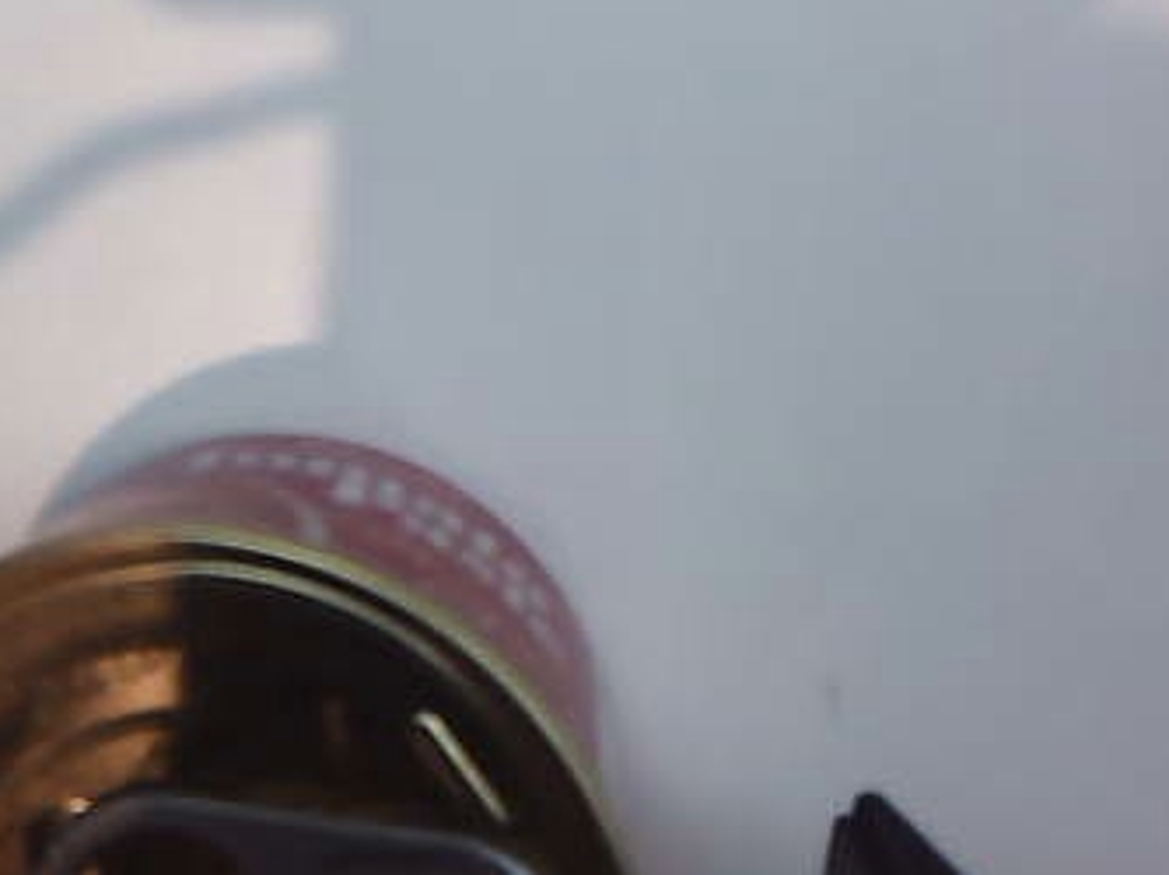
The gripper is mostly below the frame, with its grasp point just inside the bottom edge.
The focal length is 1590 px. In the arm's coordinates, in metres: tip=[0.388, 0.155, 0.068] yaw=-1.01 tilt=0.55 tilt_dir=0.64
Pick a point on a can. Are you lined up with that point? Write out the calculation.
Can: at (218, 782)
Going straight down, the gripper lands at: (249, 852)
Error right in the image ~ -0.002 m
Error up in the image ~ 0.005 m
Image right, in the arm's axes = (cos(yaw), sin(yaw)) = (cos(-1.01), sin(-1.01)) = (0.532, -0.847)
Image up, in the arm's axes = (-sin(yaw), cos(yaw)) = (0.847, 0.532)
Move = error right * image right + error up * image up = -0.002 * (0.532, -0.847) + 0.005 * (0.847, 0.532) = (0.003, 0.004) m
Goal = tip + move = (0.388, 0.155) + (0.003, 0.004) = (0.391, 0.159) m
Length of the move = sqrt(0.003**2 + 0.004**2) = 0.005 m
Lined up (within 0.02 m)? 0.005 < 0.02, so yes
